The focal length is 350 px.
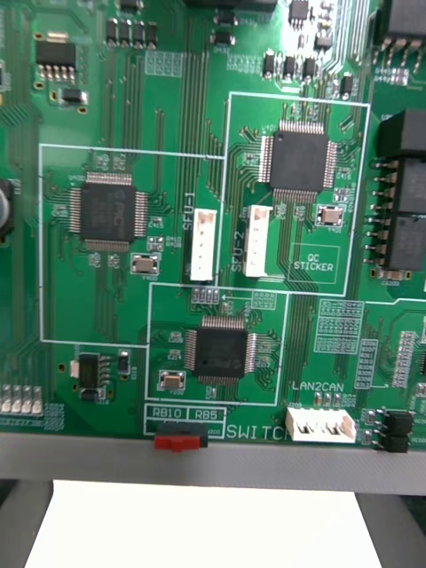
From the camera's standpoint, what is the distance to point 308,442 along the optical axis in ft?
0.238

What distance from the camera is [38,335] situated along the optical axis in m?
0.067

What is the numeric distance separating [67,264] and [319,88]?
5.5 cm

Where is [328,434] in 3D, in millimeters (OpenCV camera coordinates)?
(24, 29, 68)

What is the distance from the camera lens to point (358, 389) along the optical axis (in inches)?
2.77

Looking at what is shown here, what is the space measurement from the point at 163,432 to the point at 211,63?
6.8 cm

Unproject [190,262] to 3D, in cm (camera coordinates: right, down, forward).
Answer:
(-0.3, -0.4, 6.5)

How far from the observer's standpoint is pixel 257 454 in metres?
0.072

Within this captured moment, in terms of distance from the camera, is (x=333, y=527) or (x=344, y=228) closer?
(x=344, y=228)

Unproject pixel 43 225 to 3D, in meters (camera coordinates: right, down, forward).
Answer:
(-0.030, -0.011, 0.063)

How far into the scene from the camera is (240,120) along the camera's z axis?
0.061m

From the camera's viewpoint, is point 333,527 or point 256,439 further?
point 333,527

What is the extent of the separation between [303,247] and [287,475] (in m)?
0.048

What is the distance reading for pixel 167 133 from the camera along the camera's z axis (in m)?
0.061

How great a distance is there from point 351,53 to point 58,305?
6.9 centimetres

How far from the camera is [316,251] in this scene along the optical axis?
0.065 metres

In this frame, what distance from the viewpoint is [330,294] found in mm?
67

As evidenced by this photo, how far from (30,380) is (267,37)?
0.077 metres

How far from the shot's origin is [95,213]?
6.2 centimetres
